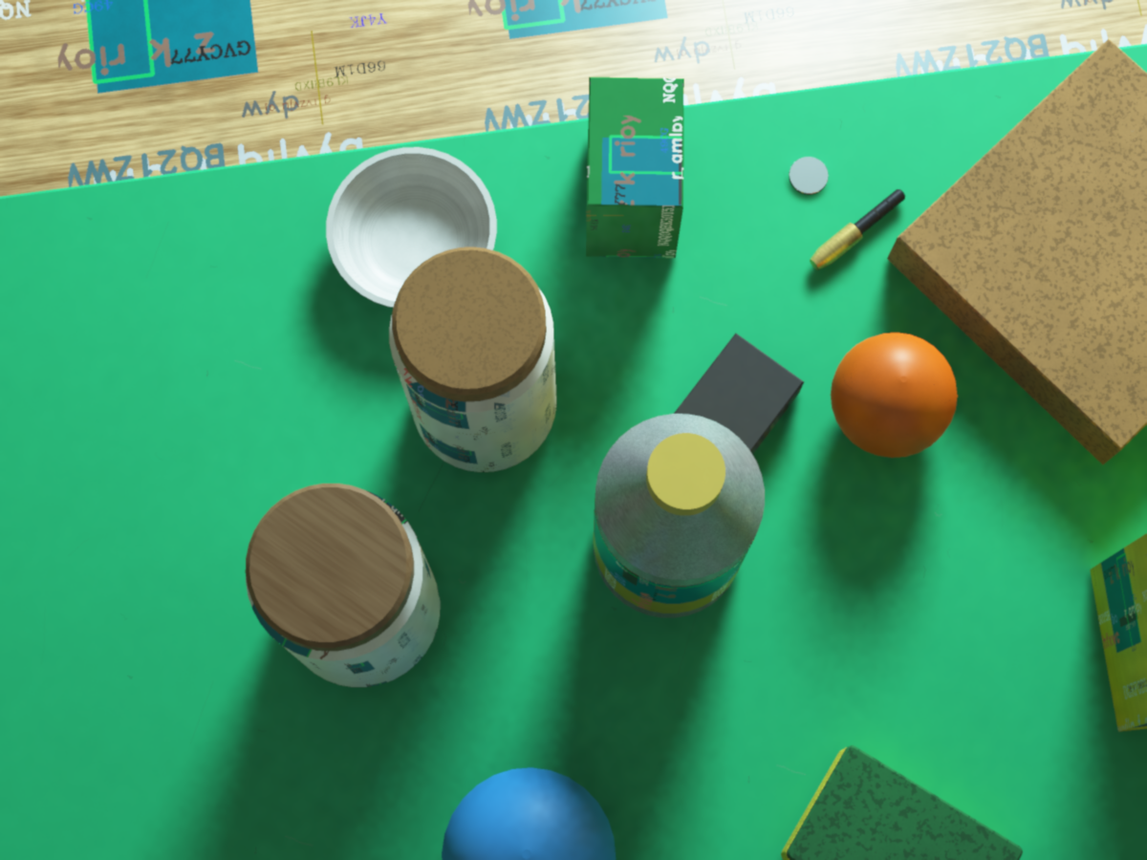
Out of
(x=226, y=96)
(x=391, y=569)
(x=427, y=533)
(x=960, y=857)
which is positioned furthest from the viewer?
(x=226, y=96)

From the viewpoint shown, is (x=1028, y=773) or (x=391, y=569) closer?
(x=391, y=569)

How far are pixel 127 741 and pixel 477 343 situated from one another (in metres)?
0.260

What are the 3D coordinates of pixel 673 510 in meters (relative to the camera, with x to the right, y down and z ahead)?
(0.038, 0.031, 0.744)

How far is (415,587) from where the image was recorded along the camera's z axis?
779 millimetres

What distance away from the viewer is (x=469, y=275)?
2.553 feet

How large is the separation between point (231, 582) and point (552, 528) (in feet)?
0.491

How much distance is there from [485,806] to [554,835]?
0.033 meters

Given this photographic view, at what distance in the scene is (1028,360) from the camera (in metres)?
0.881

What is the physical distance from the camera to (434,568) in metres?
0.891

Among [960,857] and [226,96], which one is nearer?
[960,857]

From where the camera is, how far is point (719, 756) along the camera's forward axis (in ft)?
2.857

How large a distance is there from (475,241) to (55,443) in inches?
8.60

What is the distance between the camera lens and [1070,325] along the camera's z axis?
885mm

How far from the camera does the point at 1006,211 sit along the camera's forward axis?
2.945 feet

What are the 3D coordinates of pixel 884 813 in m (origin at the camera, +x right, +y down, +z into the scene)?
(0.134, 0.166, 0.836)

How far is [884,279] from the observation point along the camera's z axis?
36.35 inches
